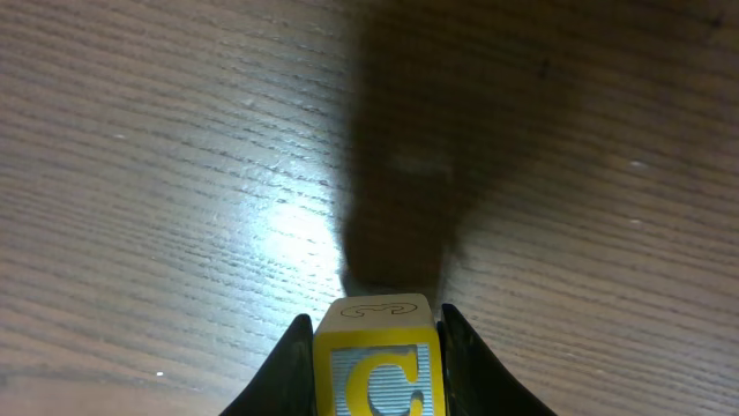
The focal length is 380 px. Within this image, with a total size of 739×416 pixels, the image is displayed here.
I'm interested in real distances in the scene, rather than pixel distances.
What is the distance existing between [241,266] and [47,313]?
79mm

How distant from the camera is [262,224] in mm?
115

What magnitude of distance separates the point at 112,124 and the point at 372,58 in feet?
0.25

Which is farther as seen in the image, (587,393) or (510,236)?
(587,393)

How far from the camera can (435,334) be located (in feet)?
0.26

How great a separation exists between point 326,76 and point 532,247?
0.08 meters

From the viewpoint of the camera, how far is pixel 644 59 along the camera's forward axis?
0.09 metres

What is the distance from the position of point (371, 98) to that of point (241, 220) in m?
0.05

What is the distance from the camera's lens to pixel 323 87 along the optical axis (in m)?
0.10

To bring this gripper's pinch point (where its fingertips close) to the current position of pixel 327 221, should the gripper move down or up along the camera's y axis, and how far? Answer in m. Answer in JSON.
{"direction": "up", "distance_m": 0.030}

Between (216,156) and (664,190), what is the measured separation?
12.7cm

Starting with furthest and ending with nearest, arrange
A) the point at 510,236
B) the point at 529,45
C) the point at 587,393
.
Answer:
the point at 587,393 → the point at 510,236 → the point at 529,45

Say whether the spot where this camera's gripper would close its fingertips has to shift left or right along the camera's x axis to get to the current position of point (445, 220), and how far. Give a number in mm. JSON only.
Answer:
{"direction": "right", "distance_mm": 24}

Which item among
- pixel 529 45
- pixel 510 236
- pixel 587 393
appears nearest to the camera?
pixel 529 45

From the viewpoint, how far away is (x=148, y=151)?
0.356ft

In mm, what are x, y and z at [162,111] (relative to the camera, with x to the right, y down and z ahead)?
(-57, -26, 104)

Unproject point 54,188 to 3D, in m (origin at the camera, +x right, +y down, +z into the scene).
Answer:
(-0.097, -0.005, 0.115)

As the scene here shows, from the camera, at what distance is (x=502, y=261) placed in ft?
0.38

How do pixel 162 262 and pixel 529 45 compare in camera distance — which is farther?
pixel 162 262

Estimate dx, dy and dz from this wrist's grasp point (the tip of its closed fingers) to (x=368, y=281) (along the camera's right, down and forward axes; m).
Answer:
(0.001, -0.011, 0.026)

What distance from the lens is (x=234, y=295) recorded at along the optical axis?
0.13 metres

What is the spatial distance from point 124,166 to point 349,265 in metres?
0.07

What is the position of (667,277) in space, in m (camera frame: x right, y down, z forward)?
(0.093, 0.022, 0.114)

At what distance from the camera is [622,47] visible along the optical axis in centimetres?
9.0

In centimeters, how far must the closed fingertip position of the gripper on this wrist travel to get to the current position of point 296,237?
3.9

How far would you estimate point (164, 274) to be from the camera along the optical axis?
0.411 ft

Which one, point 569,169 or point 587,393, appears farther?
point 587,393
